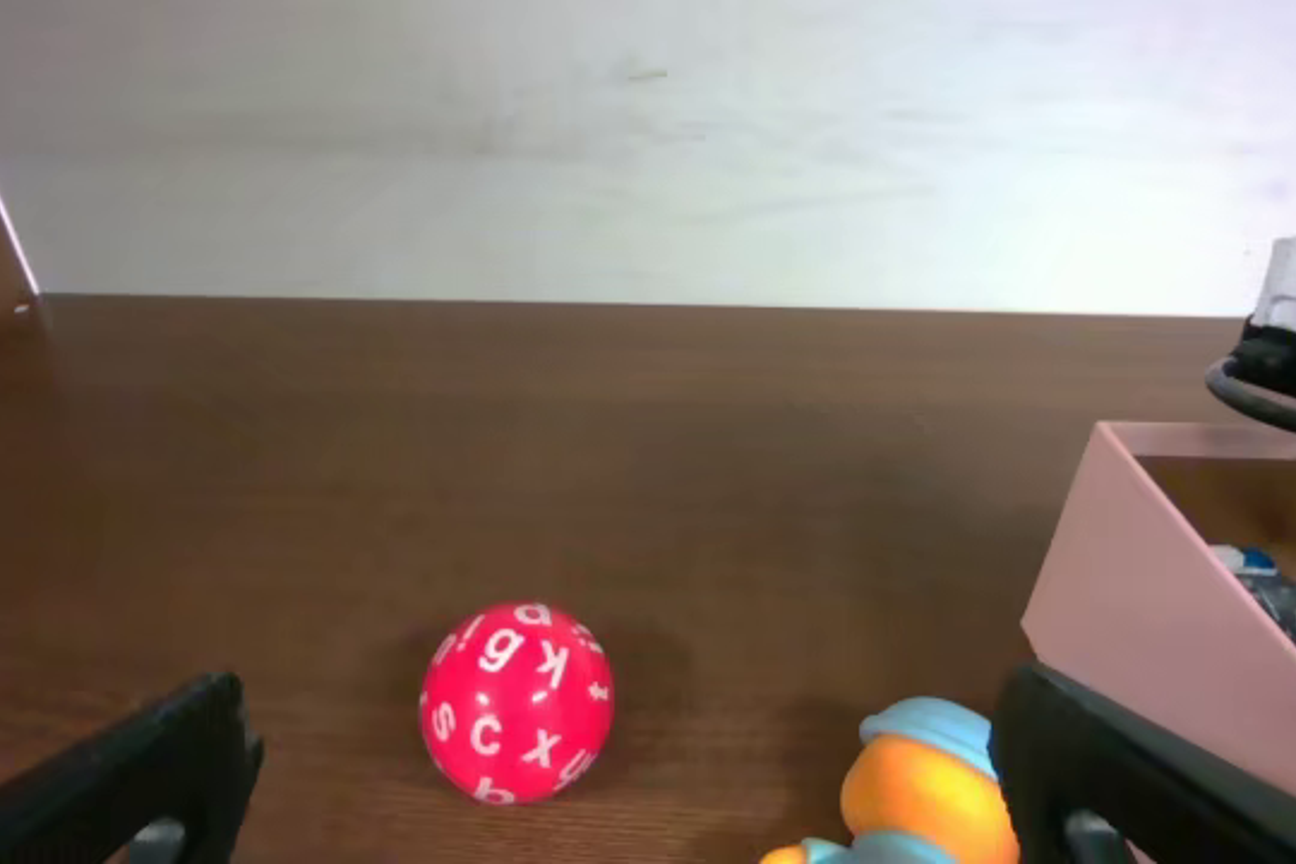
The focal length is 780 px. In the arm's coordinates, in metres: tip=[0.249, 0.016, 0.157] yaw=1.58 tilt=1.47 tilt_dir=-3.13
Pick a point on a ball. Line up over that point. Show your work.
Ball: pixel (519, 680)
Spot straight below the gripper: below the image
Offset right in the image ≈ -0.035 m
Offset up in the image ≈ 0.100 m
Image right, in the arm's axes = (cos(yaw), sin(yaw)) = (cos(1.58), sin(1.58)) = (-0.009, 1.000)
Image up, in the arm's axes = (-sin(yaw), cos(yaw)) = (-1.000, -0.009)
Move = offset right × image right + offset up × image up = -0.035 × (-0.009, 1.000) + 0.100 × (-1.000, -0.009) = (-0.100, -0.036) m
Target = tip + move = (0.249, 0.016) + (-0.100, -0.036) = (0.149, -0.020) m
Length of the move = √((-0.100)² + (-0.036)²) = 0.106 m
Lined up to begin with (within 0.02 m)? 0.106 ≥ 0.02, so no
